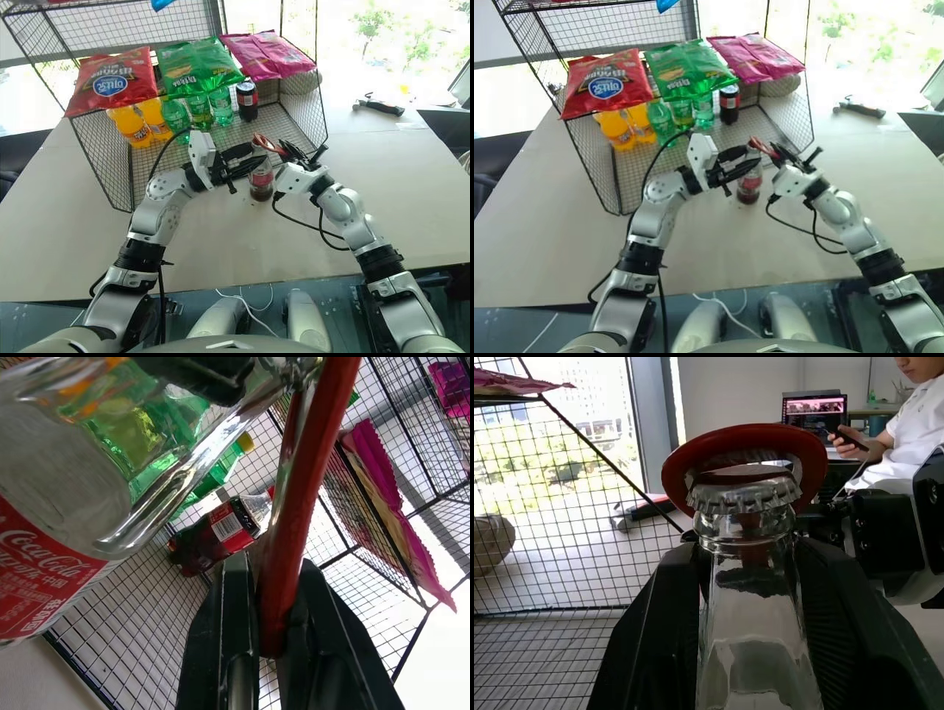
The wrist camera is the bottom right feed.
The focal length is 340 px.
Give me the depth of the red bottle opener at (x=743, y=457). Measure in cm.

8.2 cm

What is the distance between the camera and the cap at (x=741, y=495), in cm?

7.9 cm

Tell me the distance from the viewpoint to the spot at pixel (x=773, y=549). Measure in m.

0.087 m

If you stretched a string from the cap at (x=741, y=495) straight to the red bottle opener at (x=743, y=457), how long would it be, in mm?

10 mm

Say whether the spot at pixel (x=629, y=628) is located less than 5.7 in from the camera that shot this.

yes

